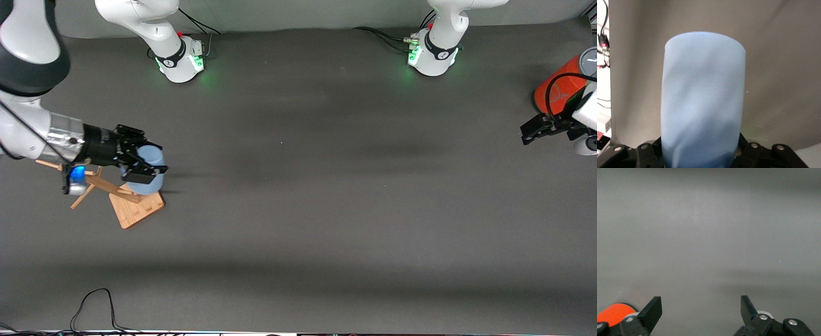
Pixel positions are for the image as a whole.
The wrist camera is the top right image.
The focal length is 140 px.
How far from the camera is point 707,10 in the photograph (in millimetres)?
436

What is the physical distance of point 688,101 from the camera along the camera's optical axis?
9.2cm

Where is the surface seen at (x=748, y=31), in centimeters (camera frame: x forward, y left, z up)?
(45.4, -13.2, 18.0)

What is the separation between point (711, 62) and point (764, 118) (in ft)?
2.340

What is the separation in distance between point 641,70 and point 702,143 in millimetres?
656

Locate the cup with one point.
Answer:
[703,101]

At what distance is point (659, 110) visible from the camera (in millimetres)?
828

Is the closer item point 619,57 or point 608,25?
point 608,25

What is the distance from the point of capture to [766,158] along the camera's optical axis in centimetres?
10.1

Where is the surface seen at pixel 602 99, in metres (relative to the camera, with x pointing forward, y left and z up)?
(0.856, 0.684, -0.094)

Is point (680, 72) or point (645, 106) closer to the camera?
point (680, 72)

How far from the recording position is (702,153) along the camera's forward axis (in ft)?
0.307

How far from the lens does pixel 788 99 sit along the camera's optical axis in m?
0.608

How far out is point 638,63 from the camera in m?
0.626

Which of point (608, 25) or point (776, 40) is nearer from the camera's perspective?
point (776, 40)

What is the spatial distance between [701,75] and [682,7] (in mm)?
439

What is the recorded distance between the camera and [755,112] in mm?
699

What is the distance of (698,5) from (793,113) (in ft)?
2.084
